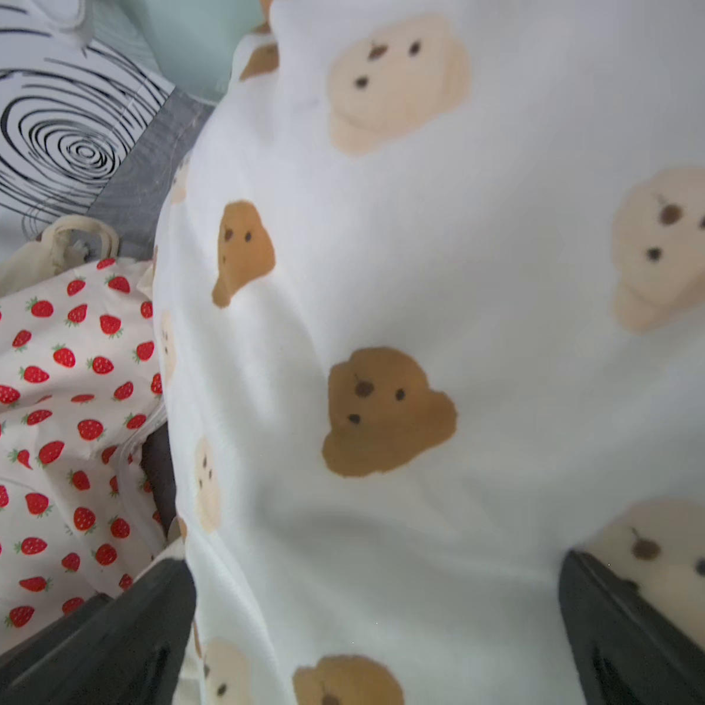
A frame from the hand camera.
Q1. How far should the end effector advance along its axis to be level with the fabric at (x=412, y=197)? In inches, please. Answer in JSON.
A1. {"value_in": 1.7}

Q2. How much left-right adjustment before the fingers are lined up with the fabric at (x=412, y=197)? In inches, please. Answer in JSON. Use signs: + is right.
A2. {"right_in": 0.3}

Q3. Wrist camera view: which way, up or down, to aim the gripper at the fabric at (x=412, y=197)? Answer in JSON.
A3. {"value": "up"}

